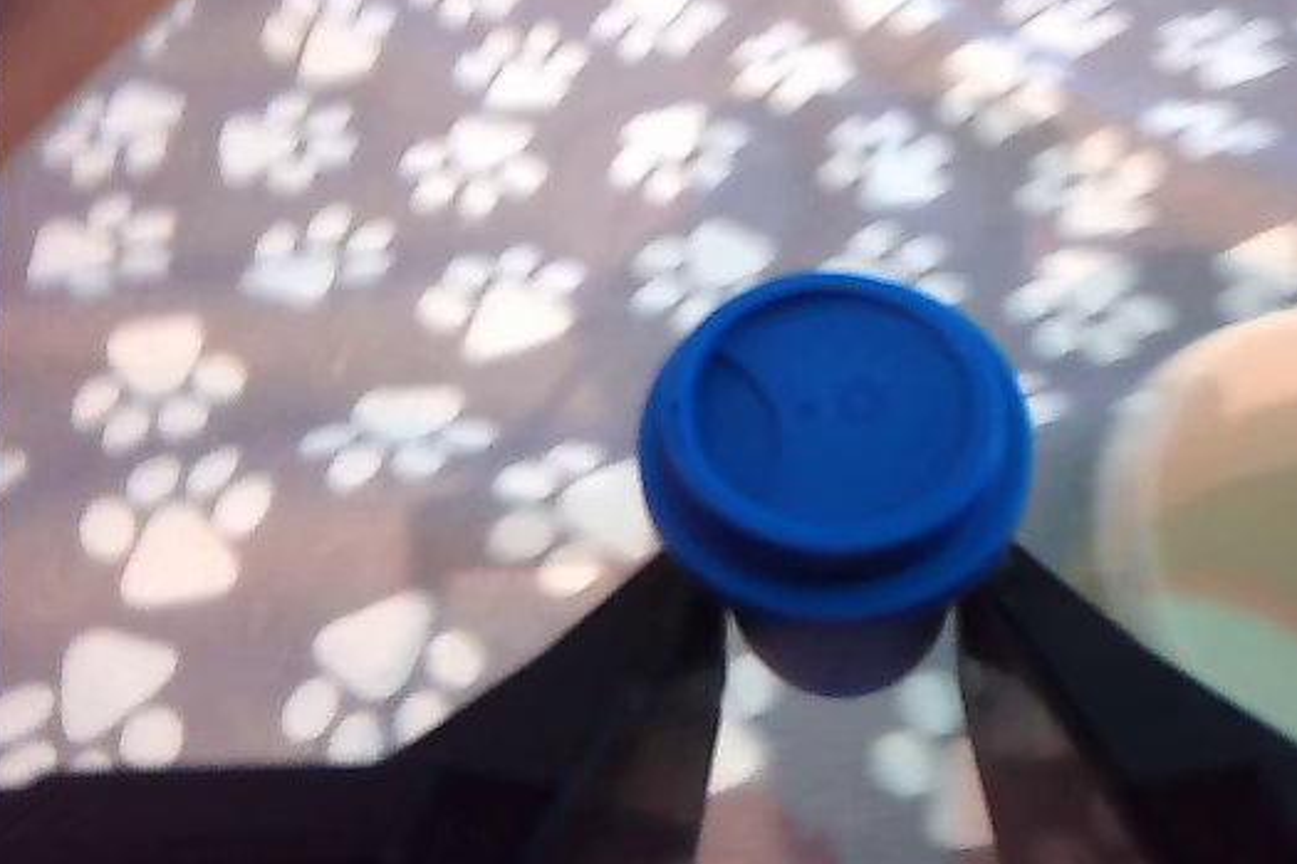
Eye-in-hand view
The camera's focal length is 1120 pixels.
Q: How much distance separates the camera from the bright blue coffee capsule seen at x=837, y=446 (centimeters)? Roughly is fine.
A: It's about 9 cm away.
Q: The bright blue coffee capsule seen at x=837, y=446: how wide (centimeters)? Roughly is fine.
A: About 3 cm across.
